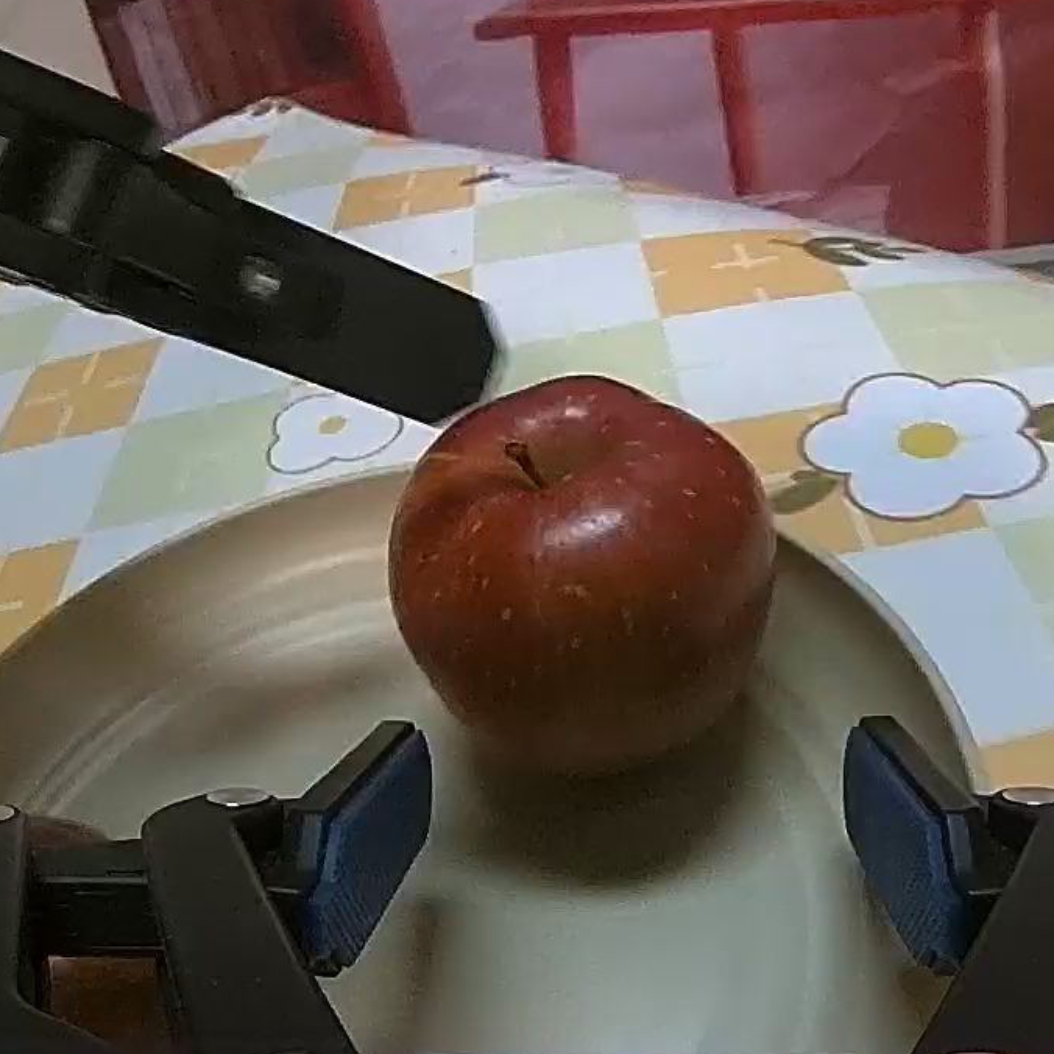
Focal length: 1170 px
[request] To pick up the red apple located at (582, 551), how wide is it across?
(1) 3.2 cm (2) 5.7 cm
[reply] 2
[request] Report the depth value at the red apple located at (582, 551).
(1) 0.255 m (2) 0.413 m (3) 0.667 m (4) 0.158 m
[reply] 4
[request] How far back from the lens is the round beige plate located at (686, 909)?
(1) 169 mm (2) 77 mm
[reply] 1
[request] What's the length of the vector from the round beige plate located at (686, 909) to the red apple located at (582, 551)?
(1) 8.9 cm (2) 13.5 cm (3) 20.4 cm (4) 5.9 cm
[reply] 4
